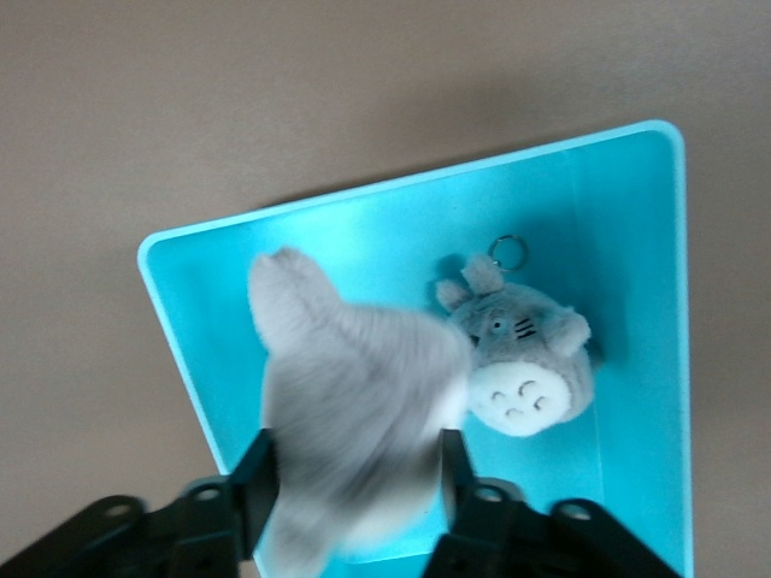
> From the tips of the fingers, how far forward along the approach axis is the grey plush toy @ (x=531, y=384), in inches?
Approx. 3.7 in
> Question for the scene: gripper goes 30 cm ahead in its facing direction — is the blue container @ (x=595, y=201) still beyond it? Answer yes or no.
No
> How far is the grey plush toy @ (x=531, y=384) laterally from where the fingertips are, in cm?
8.9 cm right
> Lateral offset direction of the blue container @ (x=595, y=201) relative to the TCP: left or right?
Right
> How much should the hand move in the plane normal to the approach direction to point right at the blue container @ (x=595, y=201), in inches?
5.2 in right / 4.2 in up
